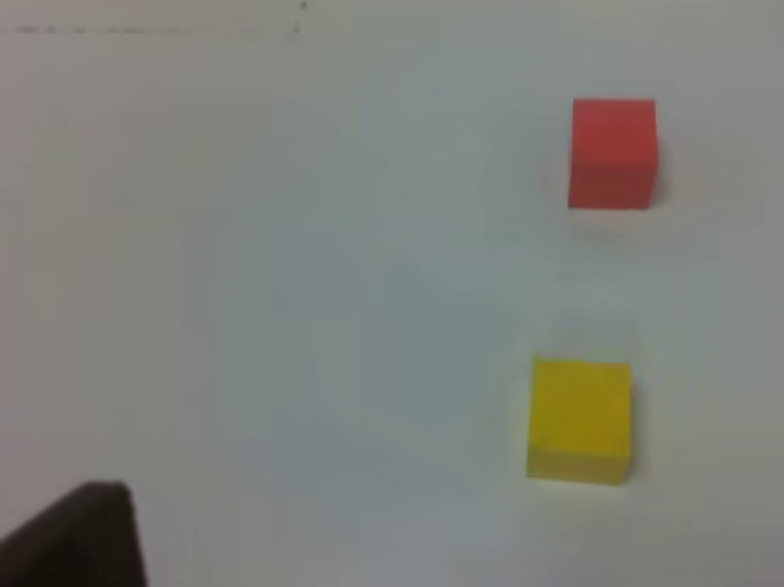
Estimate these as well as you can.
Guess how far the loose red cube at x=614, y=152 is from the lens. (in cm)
40.6 centimeters
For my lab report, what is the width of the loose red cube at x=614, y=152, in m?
0.041 meters
